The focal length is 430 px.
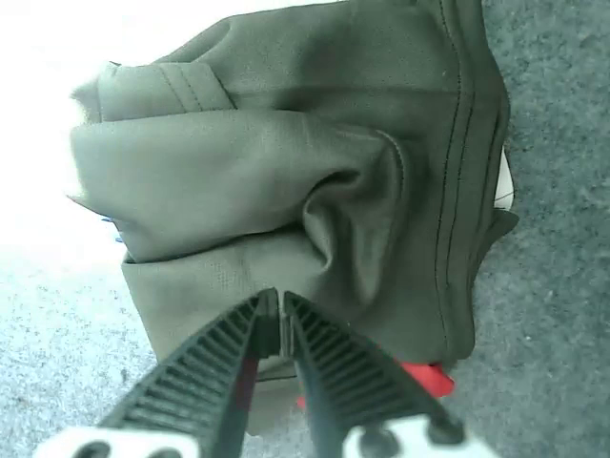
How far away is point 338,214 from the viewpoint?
0.182 meters

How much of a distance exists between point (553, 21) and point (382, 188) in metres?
0.154

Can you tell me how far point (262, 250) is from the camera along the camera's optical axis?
18.3 cm

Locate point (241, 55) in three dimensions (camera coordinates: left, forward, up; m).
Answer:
(0.024, 0.171, 0.069)

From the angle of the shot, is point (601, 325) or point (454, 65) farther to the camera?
point (601, 325)

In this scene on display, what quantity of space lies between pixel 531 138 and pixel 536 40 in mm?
53

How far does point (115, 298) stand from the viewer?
280 mm

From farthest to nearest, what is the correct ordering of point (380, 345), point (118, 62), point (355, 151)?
point (118, 62)
point (380, 345)
point (355, 151)

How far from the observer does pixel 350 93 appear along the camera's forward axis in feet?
0.613

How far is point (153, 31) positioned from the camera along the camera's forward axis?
0.260m

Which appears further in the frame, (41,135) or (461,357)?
(41,135)

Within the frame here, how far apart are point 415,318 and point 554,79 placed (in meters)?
0.151

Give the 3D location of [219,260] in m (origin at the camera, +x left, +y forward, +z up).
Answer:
(0.035, 0.180, -0.013)

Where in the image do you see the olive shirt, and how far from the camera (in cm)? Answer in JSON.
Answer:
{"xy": [287, 162], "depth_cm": 16.1}

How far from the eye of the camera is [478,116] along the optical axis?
18.9 cm

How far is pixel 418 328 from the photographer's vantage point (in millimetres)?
231

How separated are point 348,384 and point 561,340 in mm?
213

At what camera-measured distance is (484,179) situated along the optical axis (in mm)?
199
